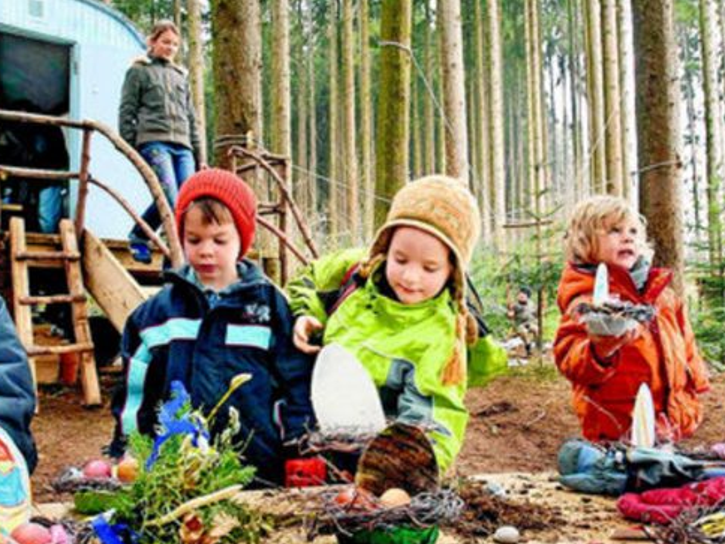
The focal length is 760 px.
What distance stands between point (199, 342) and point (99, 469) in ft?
2.23

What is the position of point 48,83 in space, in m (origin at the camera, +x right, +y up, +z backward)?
(-4.08, 2.46, -9.73)

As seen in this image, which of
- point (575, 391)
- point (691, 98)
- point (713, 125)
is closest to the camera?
point (575, 391)

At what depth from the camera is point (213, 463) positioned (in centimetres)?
152

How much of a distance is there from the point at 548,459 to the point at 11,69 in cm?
816

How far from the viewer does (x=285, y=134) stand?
1238 cm

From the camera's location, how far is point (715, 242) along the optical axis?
26.0 feet

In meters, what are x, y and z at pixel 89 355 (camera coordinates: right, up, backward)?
(-2.13, -0.65, -5.82)

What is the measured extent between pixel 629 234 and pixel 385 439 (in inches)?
77.3

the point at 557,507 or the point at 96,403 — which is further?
the point at 96,403

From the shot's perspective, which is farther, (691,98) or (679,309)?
(691,98)

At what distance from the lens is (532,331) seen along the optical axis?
1005 cm

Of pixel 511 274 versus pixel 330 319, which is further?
pixel 511 274

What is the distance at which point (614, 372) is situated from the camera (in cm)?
321

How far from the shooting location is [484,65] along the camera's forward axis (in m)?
27.5

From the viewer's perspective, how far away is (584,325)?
9.91 ft

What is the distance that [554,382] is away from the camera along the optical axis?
24.5ft

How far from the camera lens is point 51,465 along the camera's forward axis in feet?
16.2

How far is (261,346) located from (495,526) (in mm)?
972

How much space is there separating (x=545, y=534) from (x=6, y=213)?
786 cm

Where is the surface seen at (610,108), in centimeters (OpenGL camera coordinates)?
(436, 288, -1366)

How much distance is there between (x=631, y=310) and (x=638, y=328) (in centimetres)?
36

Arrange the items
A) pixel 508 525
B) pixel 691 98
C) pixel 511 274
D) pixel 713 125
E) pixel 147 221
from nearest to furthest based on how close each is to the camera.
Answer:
1. pixel 508 525
2. pixel 147 221
3. pixel 511 274
4. pixel 713 125
5. pixel 691 98
